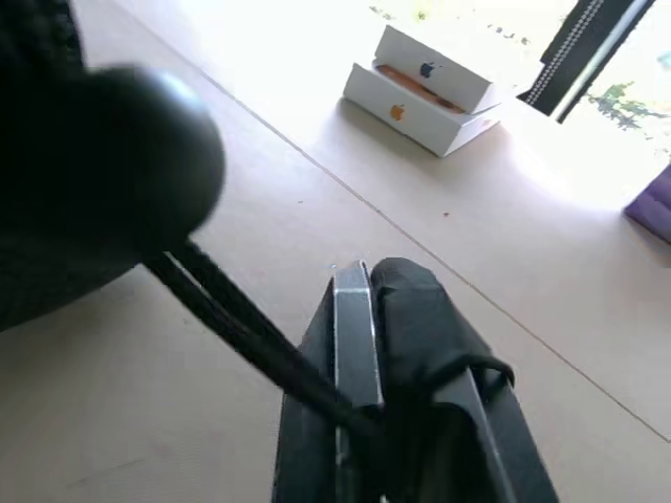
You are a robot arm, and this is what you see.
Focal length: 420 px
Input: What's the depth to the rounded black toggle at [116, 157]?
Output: 4.7 centimetres
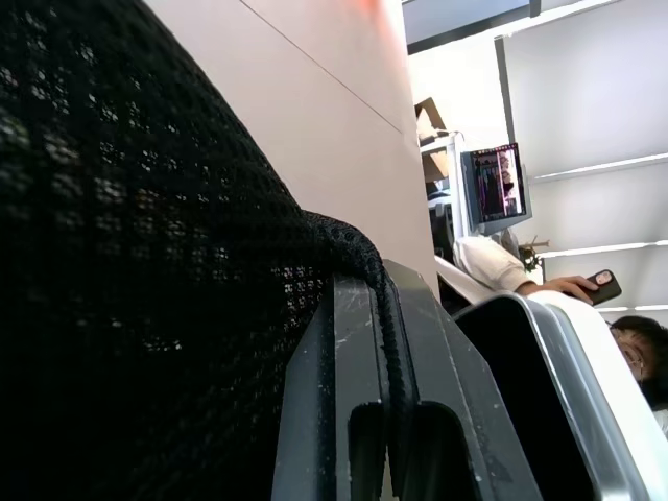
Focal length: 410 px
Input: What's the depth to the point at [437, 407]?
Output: 5.8 centimetres
